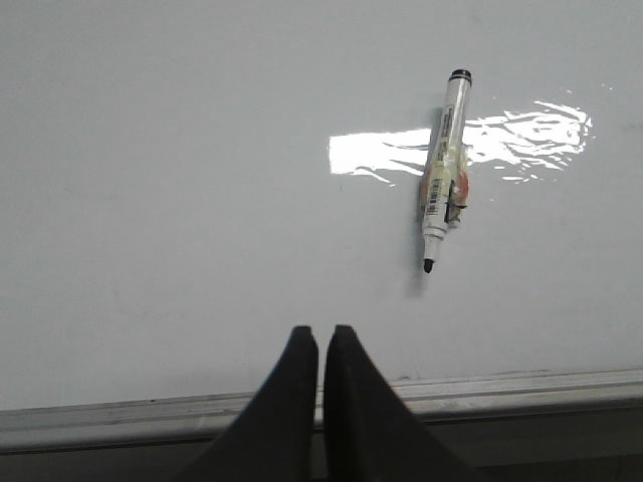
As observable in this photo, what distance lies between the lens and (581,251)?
0.31 metres

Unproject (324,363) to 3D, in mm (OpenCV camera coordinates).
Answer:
(1, 74, 259)

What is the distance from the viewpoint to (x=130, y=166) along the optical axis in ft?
1.06

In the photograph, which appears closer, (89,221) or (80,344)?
(80,344)

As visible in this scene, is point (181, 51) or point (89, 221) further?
point (181, 51)

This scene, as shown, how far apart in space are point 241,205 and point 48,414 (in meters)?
0.15

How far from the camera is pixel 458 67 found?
0.35 metres

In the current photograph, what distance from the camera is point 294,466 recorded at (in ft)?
0.21

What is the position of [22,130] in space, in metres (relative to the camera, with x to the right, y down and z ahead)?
(-0.197, -0.060, 0.329)

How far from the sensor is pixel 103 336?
0.28 meters

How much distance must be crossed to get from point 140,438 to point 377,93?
257 millimetres

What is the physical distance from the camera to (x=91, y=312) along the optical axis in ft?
0.95

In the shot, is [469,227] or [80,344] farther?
[469,227]

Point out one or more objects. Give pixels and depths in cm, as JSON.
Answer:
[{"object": "whiteboard", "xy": [151, 200], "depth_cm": 31.5}, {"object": "uncapped marker", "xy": [443, 171], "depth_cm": 29.9}]

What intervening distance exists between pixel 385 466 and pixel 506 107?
12.79 inches

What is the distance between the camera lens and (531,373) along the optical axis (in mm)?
285

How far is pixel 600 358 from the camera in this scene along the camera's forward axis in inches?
11.41

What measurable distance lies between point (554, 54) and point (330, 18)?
0.16 meters
